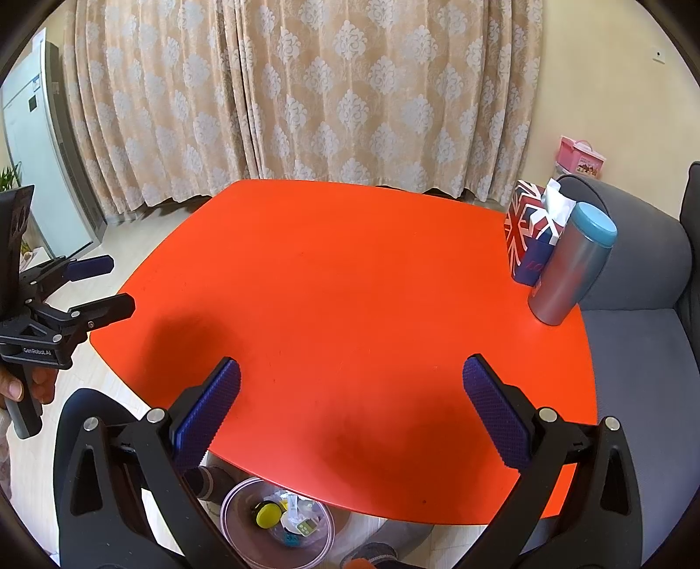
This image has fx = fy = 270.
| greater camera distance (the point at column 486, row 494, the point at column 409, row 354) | the point at column 409, row 354 |
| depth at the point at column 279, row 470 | 19 centimetres |
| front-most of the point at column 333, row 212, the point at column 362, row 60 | the point at column 333, row 212 |
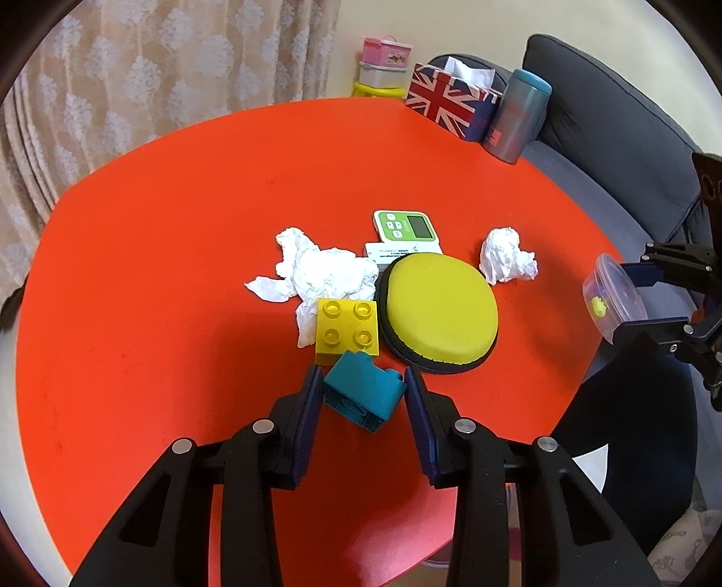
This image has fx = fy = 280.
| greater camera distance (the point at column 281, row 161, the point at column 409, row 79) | the point at column 409, row 79 |
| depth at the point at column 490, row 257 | 19 centimetres |
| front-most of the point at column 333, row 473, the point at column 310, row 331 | the point at column 333, row 473 |
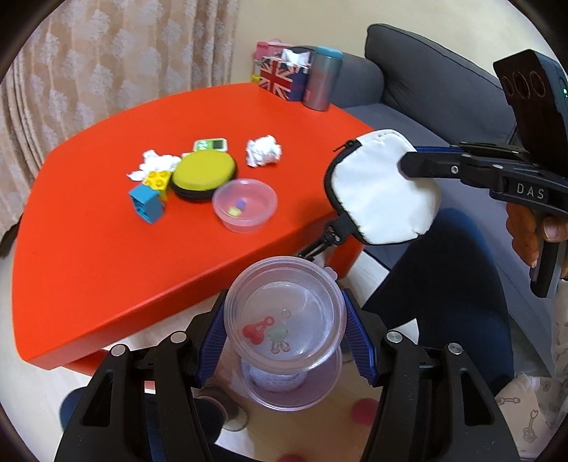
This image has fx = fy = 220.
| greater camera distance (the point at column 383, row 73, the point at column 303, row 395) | the point at column 383, row 73 |
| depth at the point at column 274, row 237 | 21 centimetres |
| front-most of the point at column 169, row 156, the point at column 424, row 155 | the point at column 424, row 155 |
